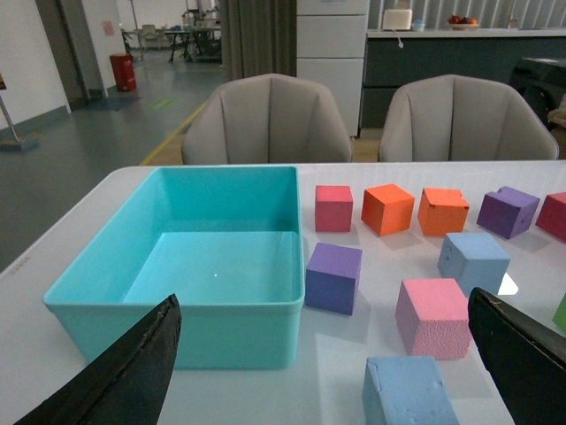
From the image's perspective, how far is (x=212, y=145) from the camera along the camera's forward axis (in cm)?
101.6

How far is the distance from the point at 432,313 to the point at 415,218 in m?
0.313

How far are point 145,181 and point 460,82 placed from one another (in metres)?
0.961

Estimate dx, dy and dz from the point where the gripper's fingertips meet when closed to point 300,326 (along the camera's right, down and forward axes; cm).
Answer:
(1.2, 10.8, 32.1)

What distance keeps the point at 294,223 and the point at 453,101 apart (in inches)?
28.92

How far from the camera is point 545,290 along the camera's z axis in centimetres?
46.9

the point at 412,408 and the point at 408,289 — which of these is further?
the point at 408,289

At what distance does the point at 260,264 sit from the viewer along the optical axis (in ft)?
1.723

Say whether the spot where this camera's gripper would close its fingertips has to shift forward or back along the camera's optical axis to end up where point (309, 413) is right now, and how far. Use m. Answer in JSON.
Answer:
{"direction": "forward", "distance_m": 0.229}

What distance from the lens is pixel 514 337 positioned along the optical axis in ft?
0.267

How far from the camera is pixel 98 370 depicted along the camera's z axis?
7.1 centimetres

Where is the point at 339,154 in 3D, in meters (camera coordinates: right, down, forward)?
(0.151, -0.170, 0.948)

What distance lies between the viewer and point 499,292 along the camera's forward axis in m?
0.468

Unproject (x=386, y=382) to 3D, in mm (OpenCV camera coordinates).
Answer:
(85, 133, 285)

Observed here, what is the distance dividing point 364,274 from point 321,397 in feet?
0.663

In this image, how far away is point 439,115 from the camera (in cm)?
102.3

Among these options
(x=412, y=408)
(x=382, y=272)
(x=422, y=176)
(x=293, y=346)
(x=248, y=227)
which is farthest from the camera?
(x=422, y=176)

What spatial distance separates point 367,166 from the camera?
2.779ft

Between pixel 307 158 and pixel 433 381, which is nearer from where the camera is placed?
pixel 433 381

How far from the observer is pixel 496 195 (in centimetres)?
57.4

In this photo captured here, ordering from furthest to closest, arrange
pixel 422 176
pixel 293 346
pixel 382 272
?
pixel 422 176, pixel 382 272, pixel 293 346

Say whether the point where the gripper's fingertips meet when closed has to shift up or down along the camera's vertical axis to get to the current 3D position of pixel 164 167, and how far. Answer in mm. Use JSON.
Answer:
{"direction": "up", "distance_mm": 104}

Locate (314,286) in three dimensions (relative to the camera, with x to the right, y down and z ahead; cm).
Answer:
(3.8, 8.2, 42.2)

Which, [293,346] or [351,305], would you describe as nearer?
[293,346]

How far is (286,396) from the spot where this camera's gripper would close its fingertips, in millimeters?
289

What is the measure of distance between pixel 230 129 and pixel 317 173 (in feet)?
1.173

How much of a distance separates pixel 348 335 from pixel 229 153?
30.24 inches
